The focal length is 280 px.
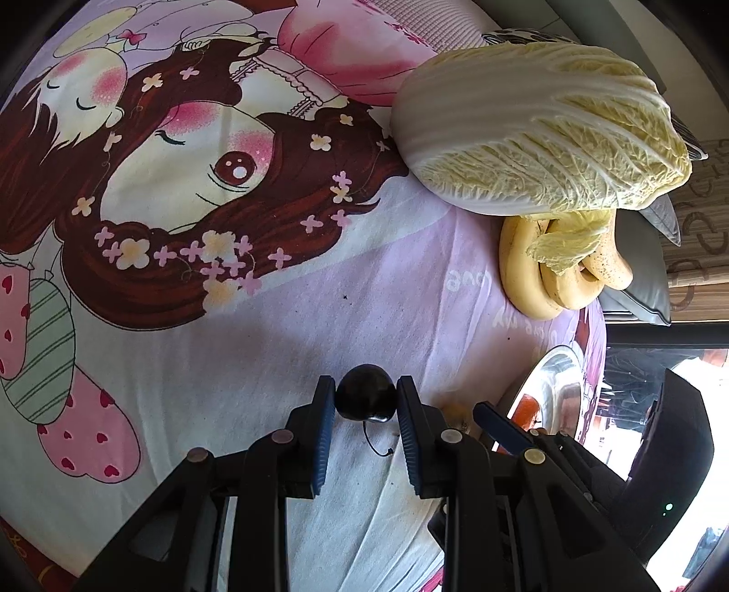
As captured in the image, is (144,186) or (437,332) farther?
(437,332)

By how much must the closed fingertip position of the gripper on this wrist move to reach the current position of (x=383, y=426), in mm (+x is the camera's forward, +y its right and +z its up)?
(25, 12, -32)

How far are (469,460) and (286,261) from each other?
0.366 ft

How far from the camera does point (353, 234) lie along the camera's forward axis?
0.145 m

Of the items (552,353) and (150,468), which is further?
(552,353)

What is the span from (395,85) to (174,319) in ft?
0.733

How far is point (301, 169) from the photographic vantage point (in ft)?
0.425

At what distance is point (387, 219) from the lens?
0.511ft

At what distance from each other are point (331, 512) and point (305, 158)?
20.2cm

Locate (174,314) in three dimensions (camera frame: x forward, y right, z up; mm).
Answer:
(102, -82, -1)

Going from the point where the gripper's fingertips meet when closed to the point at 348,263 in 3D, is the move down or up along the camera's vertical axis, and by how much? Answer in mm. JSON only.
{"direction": "up", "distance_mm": 61}

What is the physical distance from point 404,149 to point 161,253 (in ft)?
0.470

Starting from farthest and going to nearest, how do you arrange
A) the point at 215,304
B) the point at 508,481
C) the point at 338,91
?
1. the point at 338,91
2. the point at 215,304
3. the point at 508,481

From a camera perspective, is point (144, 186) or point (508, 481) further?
point (144, 186)

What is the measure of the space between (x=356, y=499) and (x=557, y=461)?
12.7cm

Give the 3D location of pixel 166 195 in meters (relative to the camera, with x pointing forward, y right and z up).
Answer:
(0.098, -0.091, 0.055)

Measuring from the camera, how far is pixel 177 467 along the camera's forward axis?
0.057 m

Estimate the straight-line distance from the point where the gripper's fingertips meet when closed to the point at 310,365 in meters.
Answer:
0.027

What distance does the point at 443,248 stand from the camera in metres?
0.178

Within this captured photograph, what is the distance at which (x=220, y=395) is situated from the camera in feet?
0.365

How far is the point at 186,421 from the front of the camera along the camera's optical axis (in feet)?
0.333

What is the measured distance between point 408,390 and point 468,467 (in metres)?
0.049

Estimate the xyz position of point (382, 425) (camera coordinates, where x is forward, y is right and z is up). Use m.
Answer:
(0.155, 0.012, -0.066)

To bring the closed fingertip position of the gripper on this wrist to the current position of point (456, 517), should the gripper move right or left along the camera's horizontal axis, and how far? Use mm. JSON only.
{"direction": "right", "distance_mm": 21}

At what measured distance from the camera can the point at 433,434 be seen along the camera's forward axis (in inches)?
3.21

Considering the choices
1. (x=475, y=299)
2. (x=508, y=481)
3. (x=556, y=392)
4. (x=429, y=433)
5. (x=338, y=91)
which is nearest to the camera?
(x=508, y=481)

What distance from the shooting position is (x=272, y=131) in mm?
119
